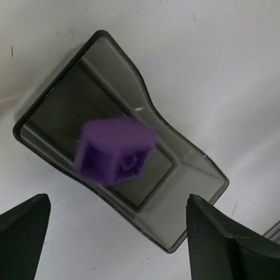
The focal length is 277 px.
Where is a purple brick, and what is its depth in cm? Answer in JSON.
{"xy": [115, 150], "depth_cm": 19.5}
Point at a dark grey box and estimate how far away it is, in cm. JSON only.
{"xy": [177, 203], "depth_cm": 30.2}
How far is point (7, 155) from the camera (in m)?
0.216
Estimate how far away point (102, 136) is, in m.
0.200
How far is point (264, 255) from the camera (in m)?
0.070
